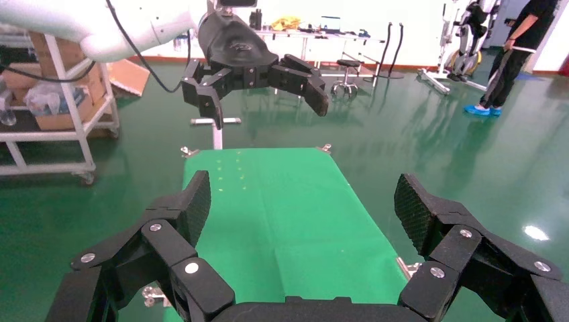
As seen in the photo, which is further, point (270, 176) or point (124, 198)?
point (124, 198)

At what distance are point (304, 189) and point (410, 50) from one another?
4032mm

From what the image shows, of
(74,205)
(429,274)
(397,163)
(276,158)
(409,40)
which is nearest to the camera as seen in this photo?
(429,274)

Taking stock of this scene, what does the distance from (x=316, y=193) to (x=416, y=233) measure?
883 mm

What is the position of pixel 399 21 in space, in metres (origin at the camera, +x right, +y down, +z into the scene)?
(1.544, -1.955, 3.966)

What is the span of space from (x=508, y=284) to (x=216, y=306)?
0.088m

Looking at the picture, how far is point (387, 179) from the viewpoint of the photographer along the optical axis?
2268 mm

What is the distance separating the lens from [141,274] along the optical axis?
0.319 feet

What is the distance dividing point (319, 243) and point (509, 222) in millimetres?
1762

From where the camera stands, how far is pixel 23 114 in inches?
76.95

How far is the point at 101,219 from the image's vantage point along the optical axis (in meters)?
1.679

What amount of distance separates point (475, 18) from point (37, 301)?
15.449 ft

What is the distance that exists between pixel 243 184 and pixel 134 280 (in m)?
0.962

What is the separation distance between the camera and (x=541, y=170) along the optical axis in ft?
7.906

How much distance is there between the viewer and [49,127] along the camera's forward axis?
182.0 cm

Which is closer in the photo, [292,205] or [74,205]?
[292,205]

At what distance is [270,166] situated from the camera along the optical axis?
1150mm

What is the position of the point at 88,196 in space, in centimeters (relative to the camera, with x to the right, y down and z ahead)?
(-126.0, 20.8, 184.5)

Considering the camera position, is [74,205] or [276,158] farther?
[74,205]

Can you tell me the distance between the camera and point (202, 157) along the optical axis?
1208 millimetres

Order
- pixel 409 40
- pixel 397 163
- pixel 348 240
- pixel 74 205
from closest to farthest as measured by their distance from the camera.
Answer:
1. pixel 348 240
2. pixel 74 205
3. pixel 397 163
4. pixel 409 40

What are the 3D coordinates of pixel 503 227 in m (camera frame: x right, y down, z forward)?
(1.407, 0.408, 1.878)

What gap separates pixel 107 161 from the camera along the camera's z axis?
218.2 cm
